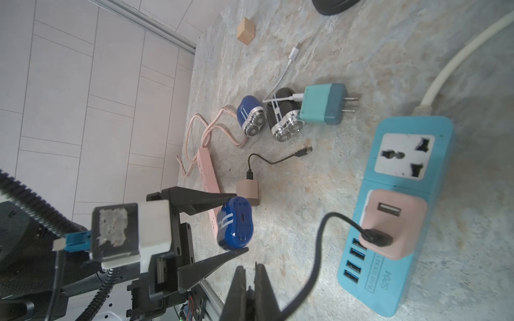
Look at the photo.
Q1. What gripper opening do I need for the blue shaver?
Options: 5 mm | 46 mm | 23 mm | 11 mm
A1. 46 mm

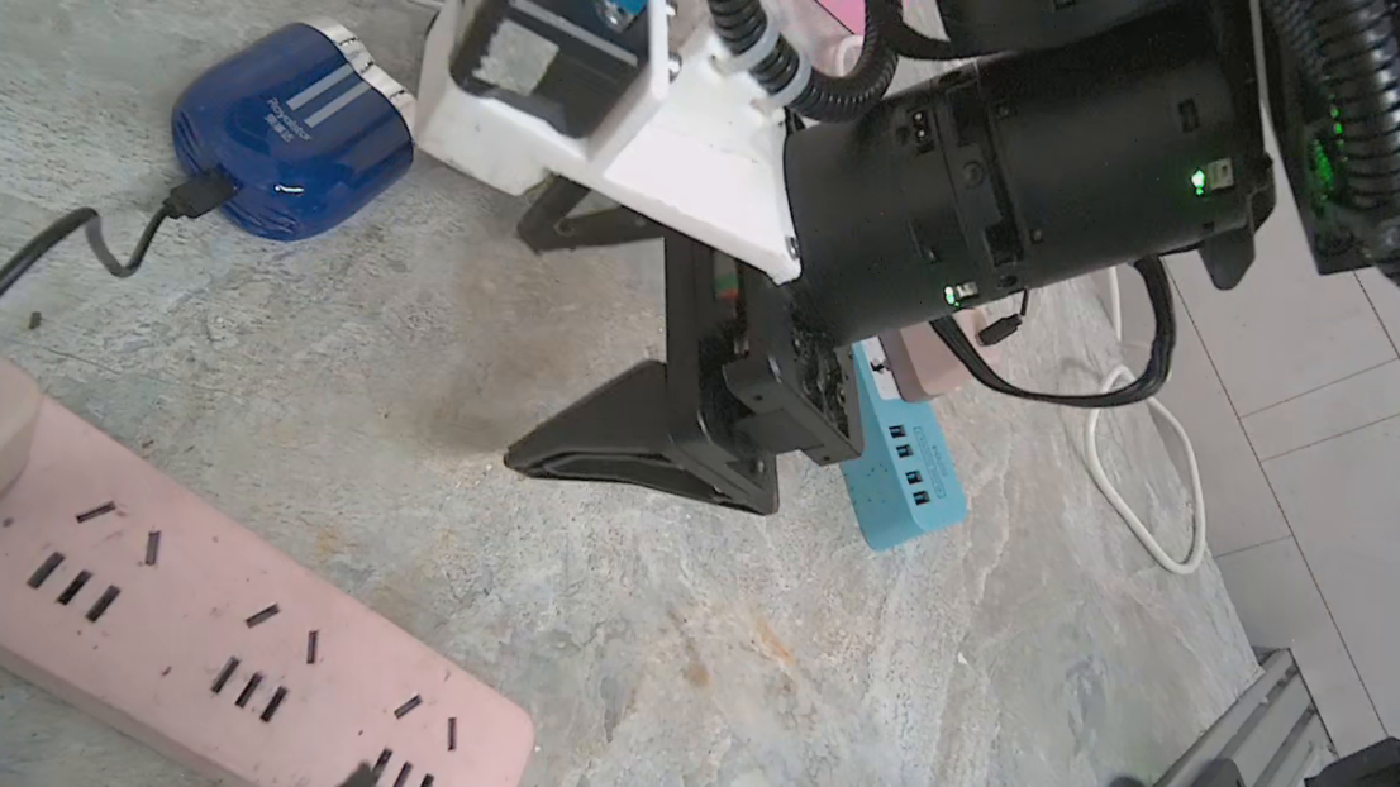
Q2. What gripper opening do I need for the blue electric shaver?
Options: 111 mm | 34 mm | 61 mm
A2. 61 mm

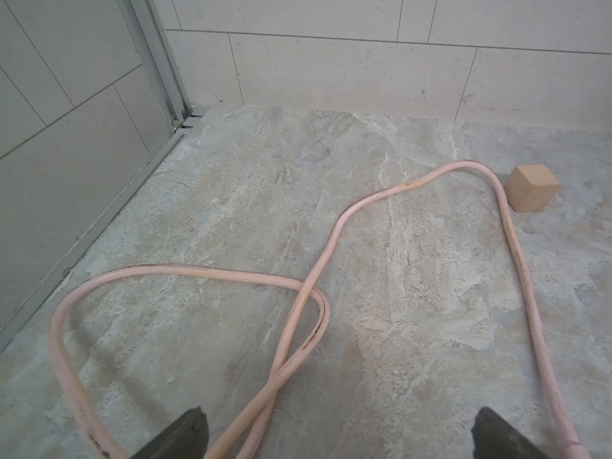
Q3. What gripper opening do I need for the wooden cube?
Options: 62 mm | 42 mm
A3. 42 mm

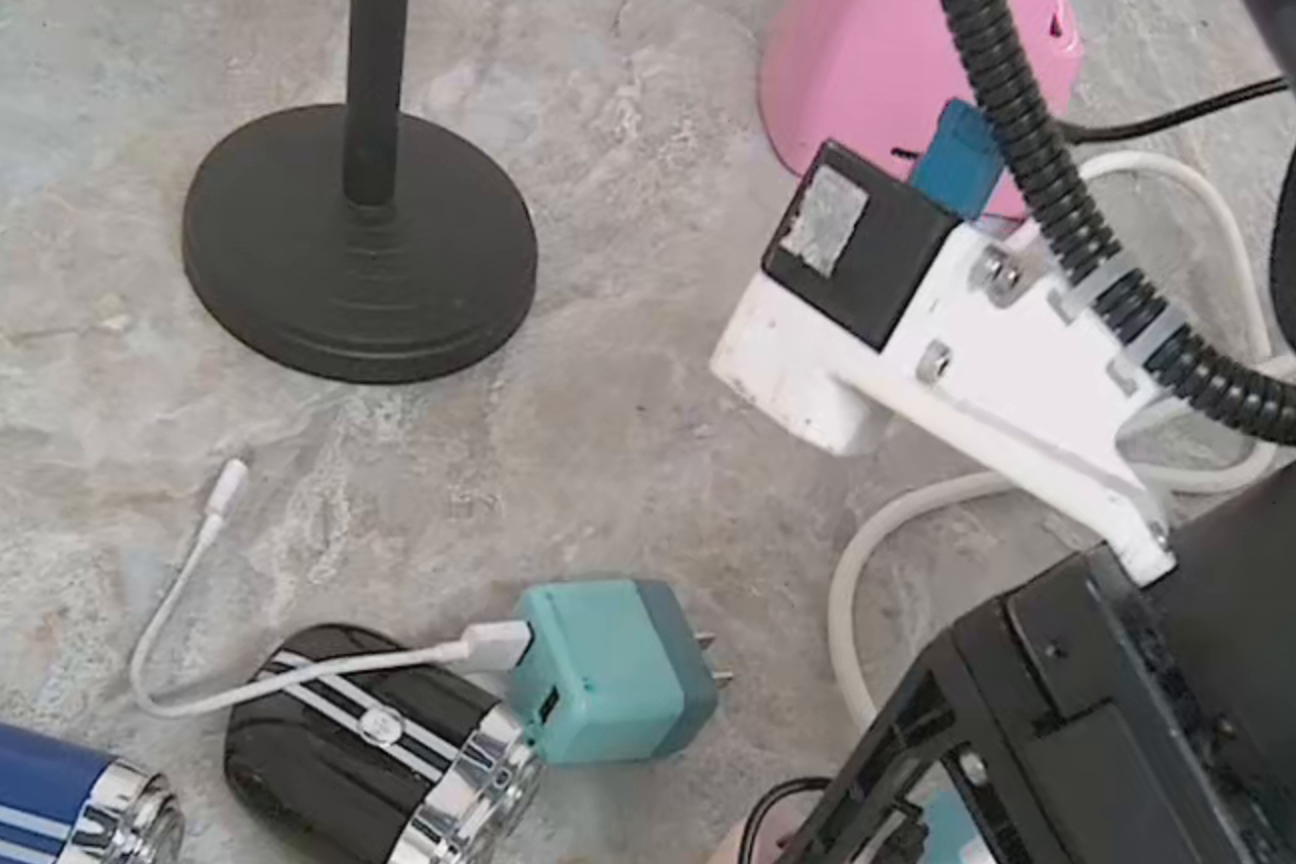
Q4. What gripper opening do I need for the teal adapter?
Options: 55 mm | 35 mm
A4. 55 mm

